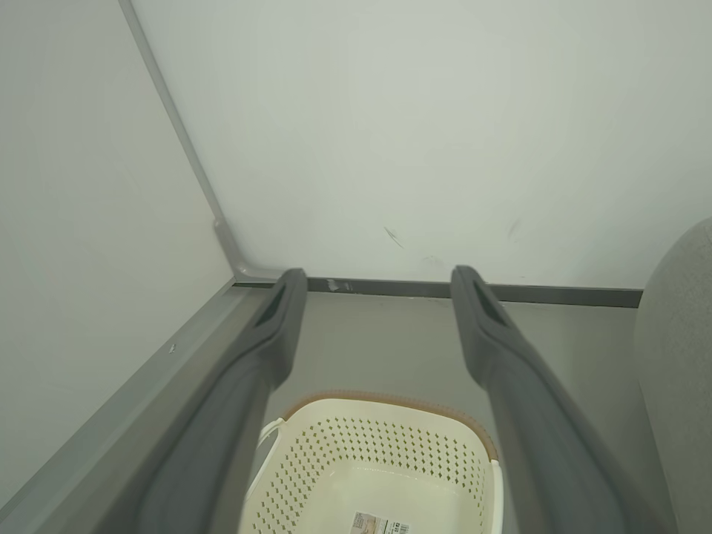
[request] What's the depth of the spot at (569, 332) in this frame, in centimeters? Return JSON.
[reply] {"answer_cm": 76.0}
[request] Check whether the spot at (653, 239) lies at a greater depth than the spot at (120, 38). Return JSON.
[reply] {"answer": false}
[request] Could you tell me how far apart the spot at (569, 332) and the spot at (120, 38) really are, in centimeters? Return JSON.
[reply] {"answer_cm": 116.2}
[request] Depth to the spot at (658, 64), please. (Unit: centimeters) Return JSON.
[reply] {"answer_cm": 54.9}
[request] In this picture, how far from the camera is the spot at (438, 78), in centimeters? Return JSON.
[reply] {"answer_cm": 68.1}
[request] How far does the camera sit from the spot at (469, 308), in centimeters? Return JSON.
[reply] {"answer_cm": 9.7}
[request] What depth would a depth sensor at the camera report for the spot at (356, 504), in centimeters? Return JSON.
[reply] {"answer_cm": 55.9}
